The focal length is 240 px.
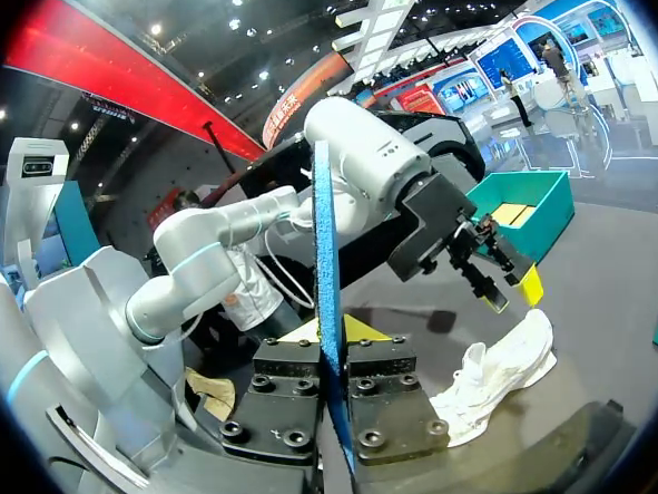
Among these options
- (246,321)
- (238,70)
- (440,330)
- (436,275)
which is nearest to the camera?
(440,330)

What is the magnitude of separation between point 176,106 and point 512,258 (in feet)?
21.59

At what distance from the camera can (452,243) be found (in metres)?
0.23

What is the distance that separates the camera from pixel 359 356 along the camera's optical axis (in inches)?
3.26

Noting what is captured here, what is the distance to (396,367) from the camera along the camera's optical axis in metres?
0.08

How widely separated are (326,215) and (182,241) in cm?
38.0

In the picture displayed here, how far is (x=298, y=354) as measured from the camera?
0.09m

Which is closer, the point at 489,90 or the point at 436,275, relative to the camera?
the point at 436,275

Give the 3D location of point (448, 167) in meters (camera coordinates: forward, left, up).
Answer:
(0.848, -0.493, 0.321)

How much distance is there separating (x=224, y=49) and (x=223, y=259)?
590.6 centimetres

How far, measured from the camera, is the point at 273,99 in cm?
562.1

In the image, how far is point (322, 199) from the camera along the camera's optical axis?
0.336 ft

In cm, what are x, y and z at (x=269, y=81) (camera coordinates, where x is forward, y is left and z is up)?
(535.6, 171.5, 462.7)

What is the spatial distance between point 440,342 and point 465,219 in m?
0.40

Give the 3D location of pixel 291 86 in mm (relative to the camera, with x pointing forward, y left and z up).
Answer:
(5522, 1109, 4516)

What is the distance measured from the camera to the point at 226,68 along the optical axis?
4.16 metres

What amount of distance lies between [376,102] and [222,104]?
4.43 m

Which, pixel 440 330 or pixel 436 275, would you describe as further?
pixel 436 275

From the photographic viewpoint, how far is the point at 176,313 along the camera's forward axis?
0.38m

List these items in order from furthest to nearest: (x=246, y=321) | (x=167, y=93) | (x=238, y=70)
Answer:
(x=238, y=70), (x=167, y=93), (x=246, y=321)

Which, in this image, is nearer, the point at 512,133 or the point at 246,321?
the point at 246,321

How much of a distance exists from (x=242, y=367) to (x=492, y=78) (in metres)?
8.85

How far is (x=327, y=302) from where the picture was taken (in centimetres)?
9.3
